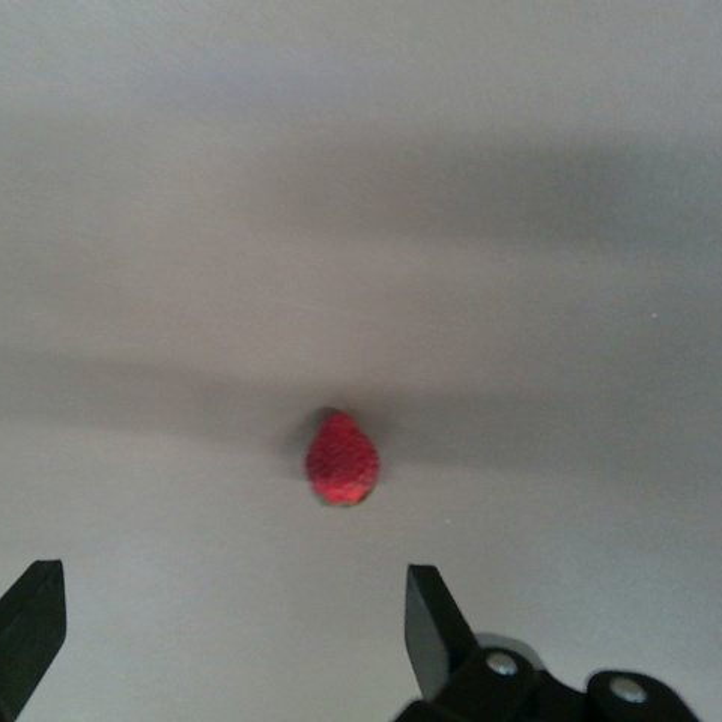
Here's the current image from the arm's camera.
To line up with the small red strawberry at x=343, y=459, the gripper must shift right.
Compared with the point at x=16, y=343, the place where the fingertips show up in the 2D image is lower.
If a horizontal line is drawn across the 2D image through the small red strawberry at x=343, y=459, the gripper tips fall below it.
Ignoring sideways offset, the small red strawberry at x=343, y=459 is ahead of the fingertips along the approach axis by 70mm.
